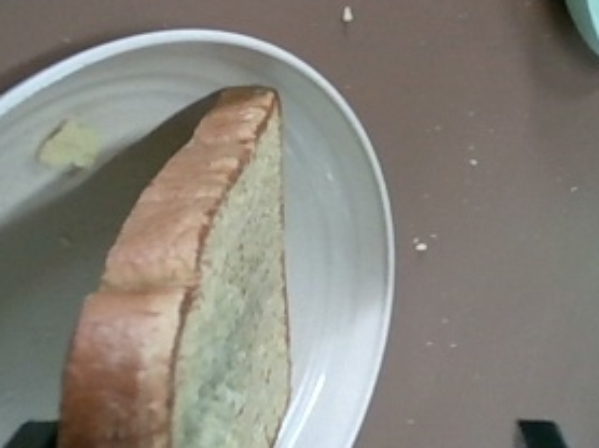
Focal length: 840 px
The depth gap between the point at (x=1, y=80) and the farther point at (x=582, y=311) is 319 millimetres.
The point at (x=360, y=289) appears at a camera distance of 325 millimetres.
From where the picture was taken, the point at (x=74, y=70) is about 205 millimetres away.
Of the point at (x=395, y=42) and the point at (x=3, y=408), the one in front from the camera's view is the point at (x=3, y=408).
